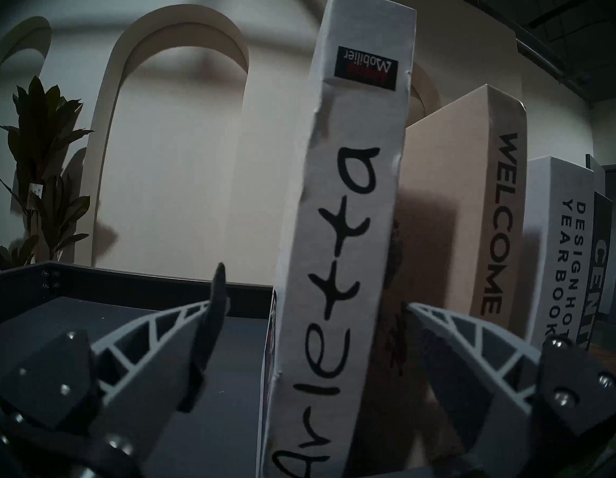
1. Give me the depth of point 116,236. Reply in plain English.
It's about 1.45 metres away.
2. Give me the depth of point 158,239. Reply in plain English.
It's about 1.49 metres away.
3. Give me the depth of point 134,17. Reply in plain English.
It's about 1.18 metres away.
4. Give me the depth of point 489,79. Reply in plain English.
It's about 1.70 metres away.
5. Give me the depth of point 504,308. Reply in plain English.
It's about 0.11 metres away.
